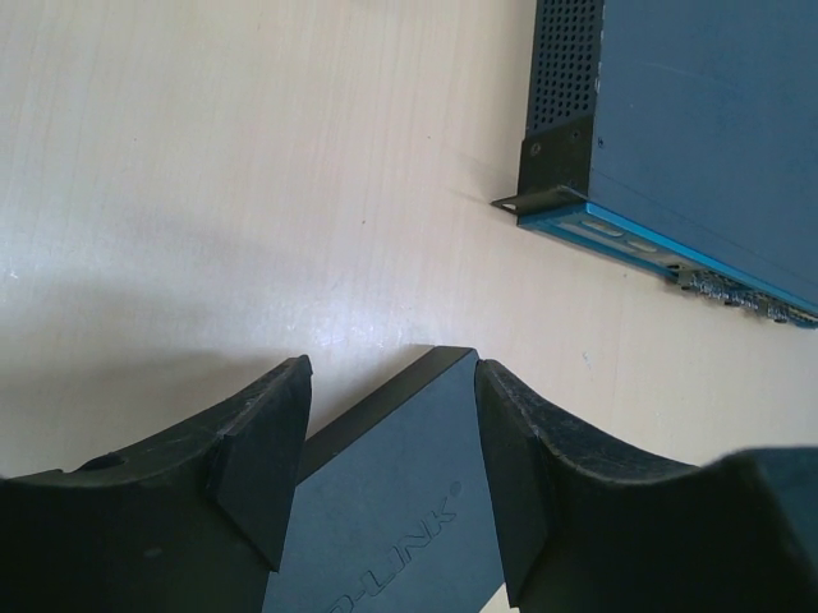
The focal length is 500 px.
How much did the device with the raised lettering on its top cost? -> Can't tell from the photo.
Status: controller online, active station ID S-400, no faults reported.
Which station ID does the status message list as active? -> S-400
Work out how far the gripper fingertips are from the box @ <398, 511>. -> about 6.3 centimeters
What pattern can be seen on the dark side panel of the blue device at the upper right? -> The side panel has rows of small round holes.
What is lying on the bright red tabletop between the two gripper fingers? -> The tabletop is pale beige rather than red, and a dark box-shaped device lies between the fingers.
